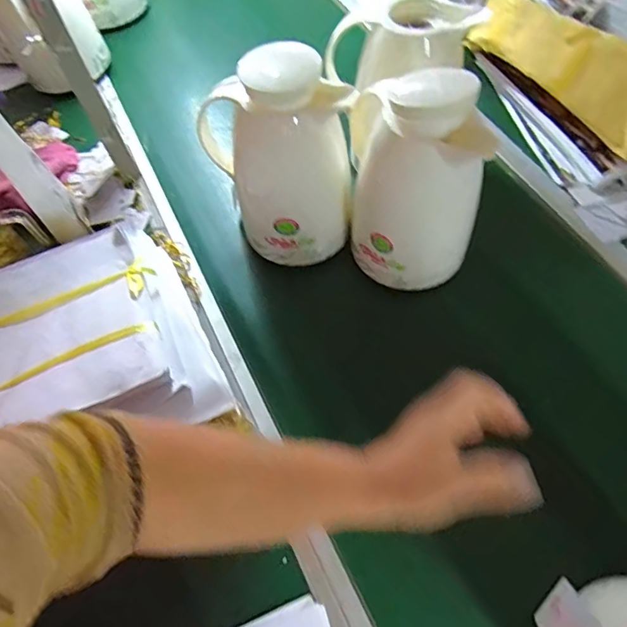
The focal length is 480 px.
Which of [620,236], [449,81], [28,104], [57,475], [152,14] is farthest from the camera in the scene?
[152,14]

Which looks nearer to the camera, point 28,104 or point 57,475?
point 57,475

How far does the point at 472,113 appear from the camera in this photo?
491 mm

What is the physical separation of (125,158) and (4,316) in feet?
1.119

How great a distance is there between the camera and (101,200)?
770mm

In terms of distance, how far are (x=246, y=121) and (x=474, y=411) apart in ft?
1.303

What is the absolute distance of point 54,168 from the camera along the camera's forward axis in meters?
0.795

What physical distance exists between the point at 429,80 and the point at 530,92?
0.426 meters

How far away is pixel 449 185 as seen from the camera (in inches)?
21.25

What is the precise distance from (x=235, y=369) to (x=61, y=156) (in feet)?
1.615

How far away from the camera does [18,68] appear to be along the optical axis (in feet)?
3.152

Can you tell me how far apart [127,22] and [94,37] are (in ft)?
0.559

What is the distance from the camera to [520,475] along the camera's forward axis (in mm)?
324

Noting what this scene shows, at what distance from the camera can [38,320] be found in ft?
1.853

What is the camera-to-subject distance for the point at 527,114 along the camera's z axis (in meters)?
0.824

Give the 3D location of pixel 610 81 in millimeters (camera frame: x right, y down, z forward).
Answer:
(412, -322, 672)

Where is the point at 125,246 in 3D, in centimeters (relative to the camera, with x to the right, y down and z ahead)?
(-23.1, -8.2, 59.3)

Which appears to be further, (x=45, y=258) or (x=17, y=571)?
(x=45, y=258)

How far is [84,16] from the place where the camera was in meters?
0.907

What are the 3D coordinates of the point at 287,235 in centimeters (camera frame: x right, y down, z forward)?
(-3.5, -10.3, 64.1)

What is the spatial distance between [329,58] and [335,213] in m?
0.231

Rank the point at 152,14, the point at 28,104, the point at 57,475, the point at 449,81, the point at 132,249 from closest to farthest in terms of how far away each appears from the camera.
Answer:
the point at 57,475, the point at 449,81, the point at 132,249, the point at 28,104, the point at 152,14

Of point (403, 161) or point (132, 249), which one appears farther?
point (132, 249)
